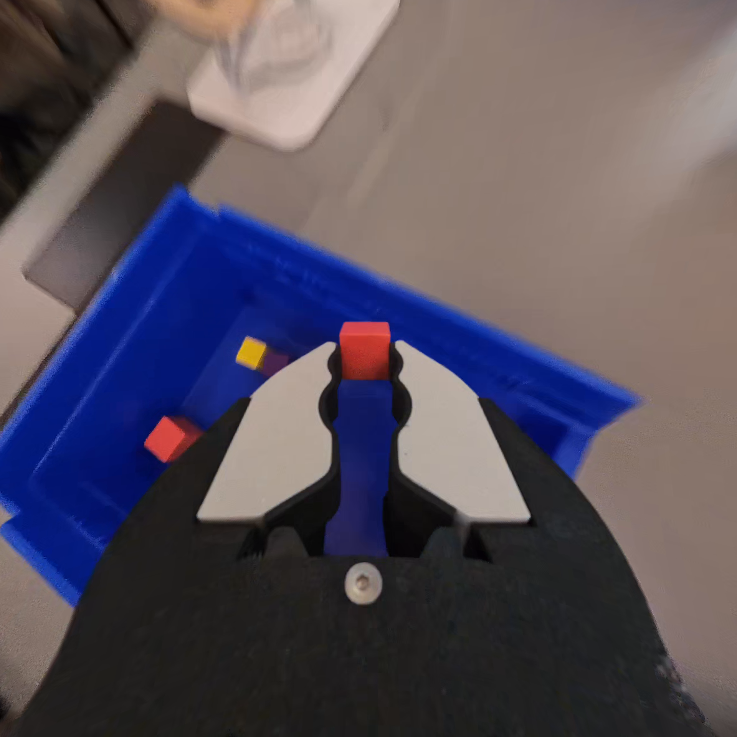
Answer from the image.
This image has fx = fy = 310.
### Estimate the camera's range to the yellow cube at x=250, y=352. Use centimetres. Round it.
25

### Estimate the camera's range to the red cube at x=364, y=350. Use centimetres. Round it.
13

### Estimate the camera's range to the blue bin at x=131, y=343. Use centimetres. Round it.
21

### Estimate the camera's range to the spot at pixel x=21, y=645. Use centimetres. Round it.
25

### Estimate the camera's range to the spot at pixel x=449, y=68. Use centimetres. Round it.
31

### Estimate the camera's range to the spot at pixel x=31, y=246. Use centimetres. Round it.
34

